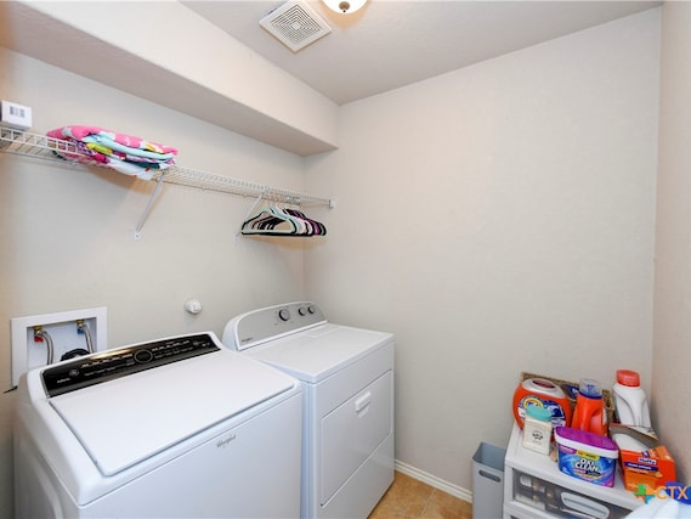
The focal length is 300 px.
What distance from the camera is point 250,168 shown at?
6.64 ft

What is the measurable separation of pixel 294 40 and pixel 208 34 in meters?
0.41

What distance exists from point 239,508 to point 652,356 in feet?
5.76

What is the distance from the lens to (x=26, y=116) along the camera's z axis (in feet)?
3.24

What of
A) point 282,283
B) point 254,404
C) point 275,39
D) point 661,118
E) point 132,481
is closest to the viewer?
point 132,481

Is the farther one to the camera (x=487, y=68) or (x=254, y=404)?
(x=487, y=68)

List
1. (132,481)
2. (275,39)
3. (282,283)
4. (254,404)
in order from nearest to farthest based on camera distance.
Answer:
1. (132,481)
2. (254,404)
3. (275,39)
4. (282,283)

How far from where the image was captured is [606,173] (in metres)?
1.40

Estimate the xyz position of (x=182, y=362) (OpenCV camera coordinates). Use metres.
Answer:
(-0.71, 0.45, 1.32)

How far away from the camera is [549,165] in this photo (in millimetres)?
1530

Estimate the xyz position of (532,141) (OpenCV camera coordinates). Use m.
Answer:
(0.99, -0.62, 1.57)

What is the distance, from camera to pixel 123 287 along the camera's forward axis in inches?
56.8

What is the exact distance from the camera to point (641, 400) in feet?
3.98

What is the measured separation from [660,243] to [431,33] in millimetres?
1405

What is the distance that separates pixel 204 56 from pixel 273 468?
178cm

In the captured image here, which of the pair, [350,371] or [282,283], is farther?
[282,283]

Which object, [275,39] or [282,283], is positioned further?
[282,283]

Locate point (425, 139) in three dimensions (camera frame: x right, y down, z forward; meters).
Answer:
(0.51, -0.76, 1.89)

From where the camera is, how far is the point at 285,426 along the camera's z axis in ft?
3.71

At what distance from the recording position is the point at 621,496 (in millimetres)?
1024

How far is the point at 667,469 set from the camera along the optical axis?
3.20 ft

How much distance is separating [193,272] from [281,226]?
0.65 m

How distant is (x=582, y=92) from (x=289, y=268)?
6.65 feet
